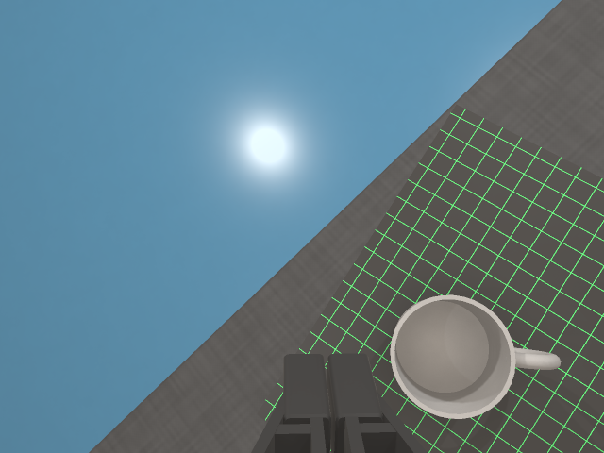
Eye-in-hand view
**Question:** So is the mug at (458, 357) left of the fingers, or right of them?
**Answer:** Right.

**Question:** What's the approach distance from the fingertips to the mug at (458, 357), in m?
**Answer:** 0.223 metres.

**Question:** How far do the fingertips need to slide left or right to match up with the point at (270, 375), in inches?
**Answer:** 1.0 inches left.

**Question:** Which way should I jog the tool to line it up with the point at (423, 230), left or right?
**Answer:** Right.

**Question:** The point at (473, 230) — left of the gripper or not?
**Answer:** No.

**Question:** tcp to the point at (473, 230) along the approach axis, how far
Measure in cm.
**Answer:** 27.7 centimetres.

